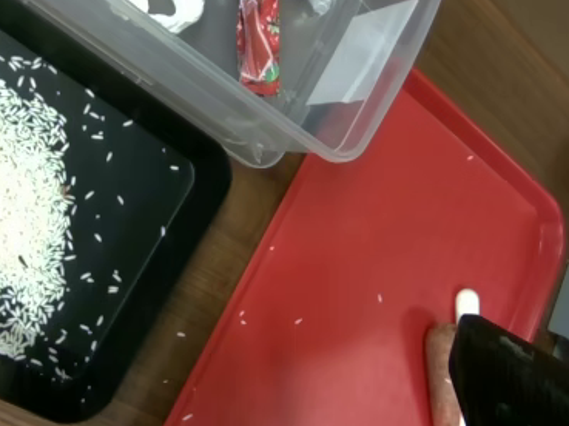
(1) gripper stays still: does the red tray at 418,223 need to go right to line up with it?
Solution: no
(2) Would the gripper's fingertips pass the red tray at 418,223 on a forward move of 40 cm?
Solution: yes
